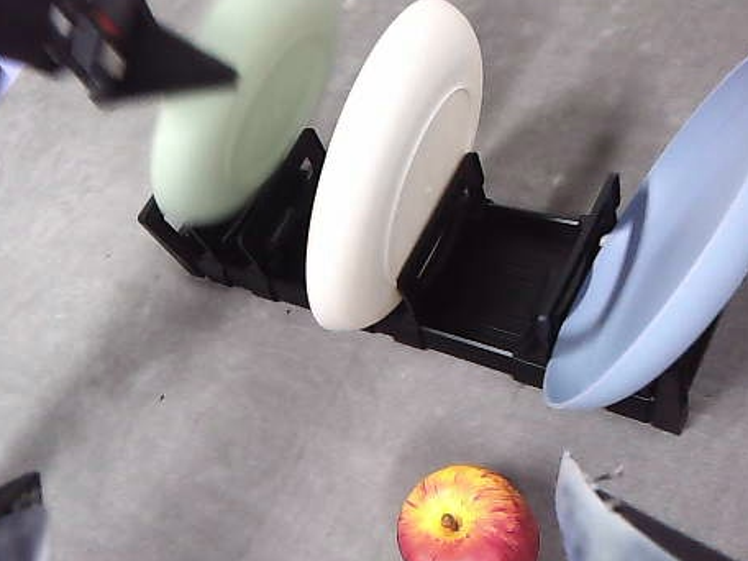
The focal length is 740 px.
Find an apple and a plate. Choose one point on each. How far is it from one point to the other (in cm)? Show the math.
Apple: pixel (469, 542), depth ≈ 37.2 cm
Plate: pixel (407, 123), depth ≈ 36.6 cm
Difference across the image ≈ 21.1 cm
Depth difference = 37.2 - 36.6 = 0.6 cm
Total distance = sqrt(difference across the image^2 + depth difference^2) = sqrt(21.1^2 + 0.6^2) = 21.1 cm
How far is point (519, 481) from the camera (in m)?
0.440
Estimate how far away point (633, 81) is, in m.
0.542
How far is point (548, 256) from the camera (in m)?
0.498
